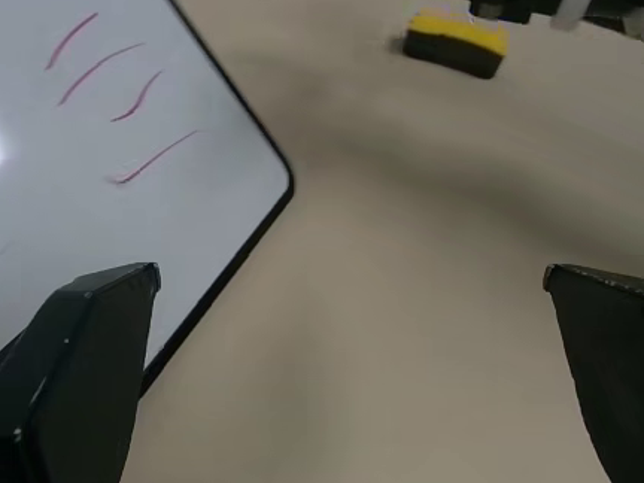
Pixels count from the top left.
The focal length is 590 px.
Prompt: Work out how far the eraser near 456,40 is from the camera's viewpoint. Round it. Spell it out.
Response: forty-three centimetres

Prompt: Give me the depth of the surface at 626,306. Round it. Spell it out.
Response: eight centimetres

Prompt: Distance of the surface at 136,111 from the lens? Round it. Spell it out.
Response: twenty-four centimetres

Prompt: When you look at this picture and think about how far things are from the camera, which would you say is nearer, the surface at 158,49 or the surface at 301,196?
Response: the surface at 158,49

Prompt: Work out how far the eraser near 456,40 is from the surface at 42,36. Round it. Spell it out.
Response: thirty centimetres

Prompt: From this vantage point, how far off is the surface at 42,36? Round it. Spell it out.
Response: twenty-two centimetres

Prompt: What's the distance to the surface at 401,46 from the camera position? Round it. Spell it out.
Response: forty-five centimetres

